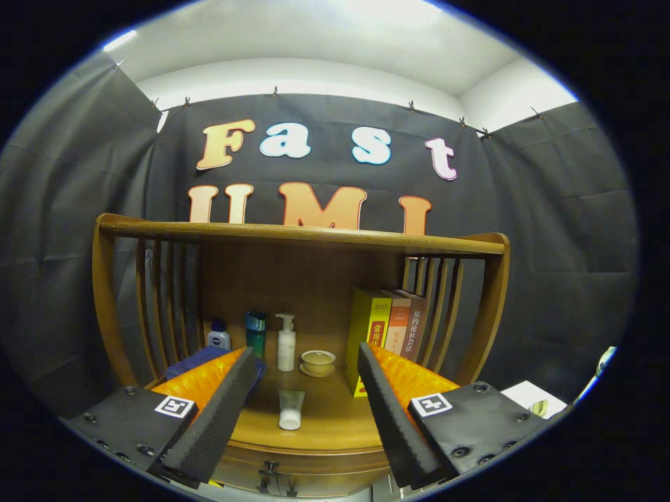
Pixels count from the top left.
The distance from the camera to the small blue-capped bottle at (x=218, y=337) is 49.6 cm.
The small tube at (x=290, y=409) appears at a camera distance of 31.4 cm.
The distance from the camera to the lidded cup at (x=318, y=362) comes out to 48.6 cm.
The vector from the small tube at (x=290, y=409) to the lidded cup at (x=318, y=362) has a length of 17.8 cm.
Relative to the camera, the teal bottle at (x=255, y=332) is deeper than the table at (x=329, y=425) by 19.9 cm.
